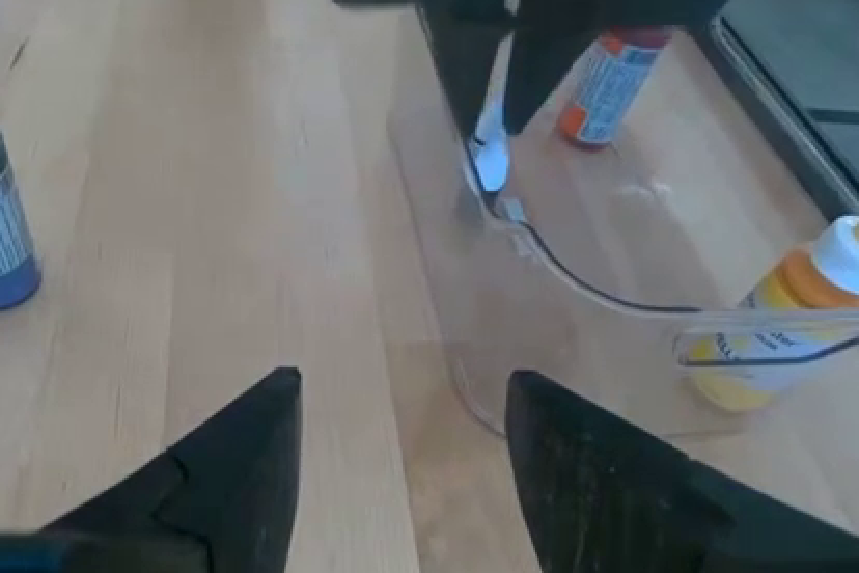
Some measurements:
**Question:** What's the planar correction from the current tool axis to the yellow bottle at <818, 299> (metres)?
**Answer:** Right 0.167 metres and down 0.032 metres.

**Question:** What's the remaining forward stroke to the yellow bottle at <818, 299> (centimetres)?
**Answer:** 13.6 centimetres.

